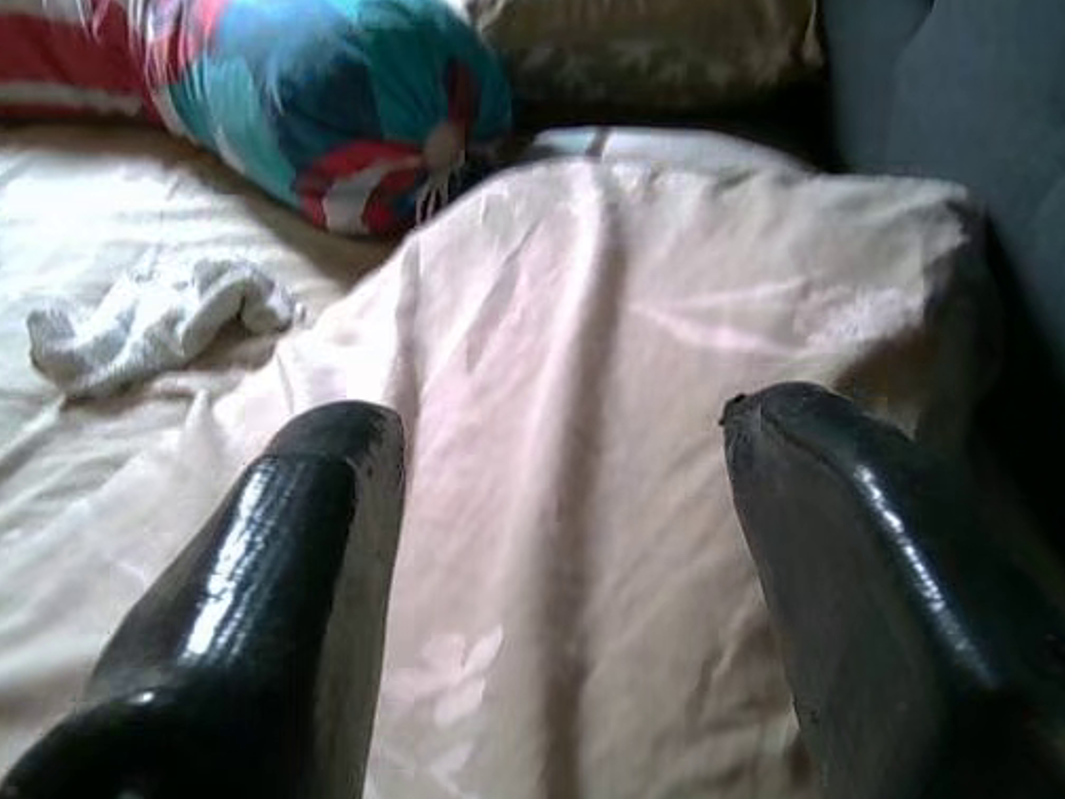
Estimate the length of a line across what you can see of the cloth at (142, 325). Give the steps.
Physical size ≈ 17.9 cm
Endpoints: (37, 365), (270, 277)
Size in pixels = √((270 - 37)² + (365 - 277)²) = 249 px
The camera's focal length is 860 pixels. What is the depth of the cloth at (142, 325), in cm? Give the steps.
Distance from the camera = focal length × physical size / size in pixels = 860 × 17.9 / 249 = 61.8 cm
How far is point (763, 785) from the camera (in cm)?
21.3
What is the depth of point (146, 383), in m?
0.622
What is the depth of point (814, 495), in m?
0.077
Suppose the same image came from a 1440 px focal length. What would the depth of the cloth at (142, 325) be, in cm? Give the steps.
Distance from the camera = focal length × physical size / size in pixels = 1440 × 17.9 / 249 = 103.5 cm
